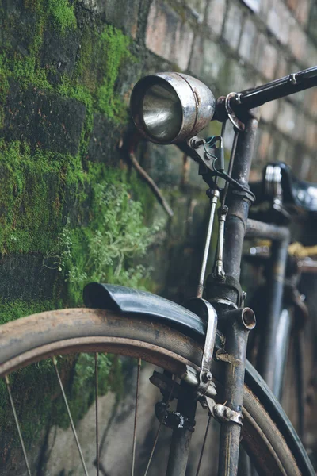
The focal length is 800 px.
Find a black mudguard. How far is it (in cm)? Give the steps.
Pixel: (196, 332)
Opposite edges: (91, 282), (313, 470)
Size in pixels = sqrt((313 - 91)**2 + (470 - 282)**2) = 291 px
Actual size ~ 38.0 cm
Depth = focal length * actual size / size in pixels = 800 * 38.0 / 291 = 104.5 cm
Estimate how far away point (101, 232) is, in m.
1.294
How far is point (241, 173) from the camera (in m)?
1.198
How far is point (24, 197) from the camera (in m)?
1.159
